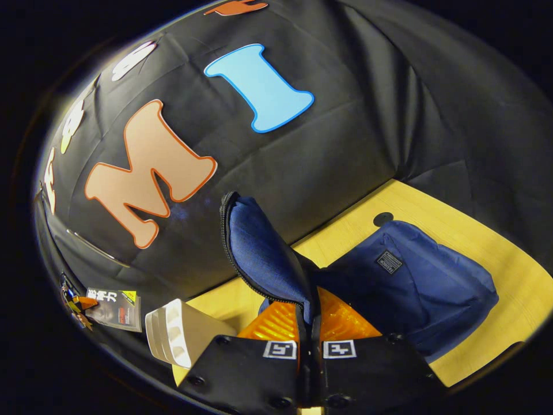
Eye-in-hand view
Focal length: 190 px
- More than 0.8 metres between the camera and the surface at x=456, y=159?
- No
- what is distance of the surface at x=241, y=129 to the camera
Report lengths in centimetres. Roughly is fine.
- Roughly 37 centimetres.
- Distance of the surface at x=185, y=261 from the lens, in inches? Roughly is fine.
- 20 inches, roughly.
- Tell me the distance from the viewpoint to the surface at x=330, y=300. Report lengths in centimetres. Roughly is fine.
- 11 centimetres from the camera.
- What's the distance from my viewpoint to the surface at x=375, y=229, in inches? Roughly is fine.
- The camera is 16 inches from the surface at x=375, y=229.
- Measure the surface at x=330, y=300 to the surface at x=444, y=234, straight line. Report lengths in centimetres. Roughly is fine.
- About 34 centimetres, straight-line.
